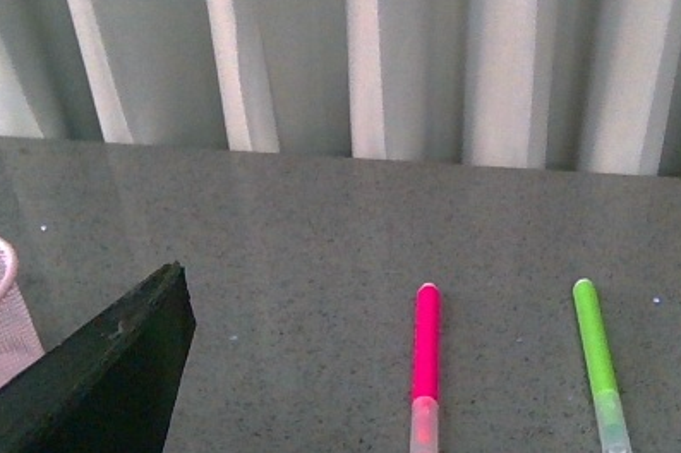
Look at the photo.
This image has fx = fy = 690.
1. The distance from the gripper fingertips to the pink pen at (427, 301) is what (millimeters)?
around 379 millimetres
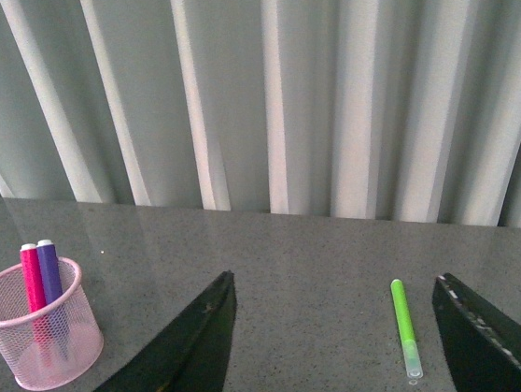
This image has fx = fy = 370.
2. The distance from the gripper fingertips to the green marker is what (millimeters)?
around 366 millimetres
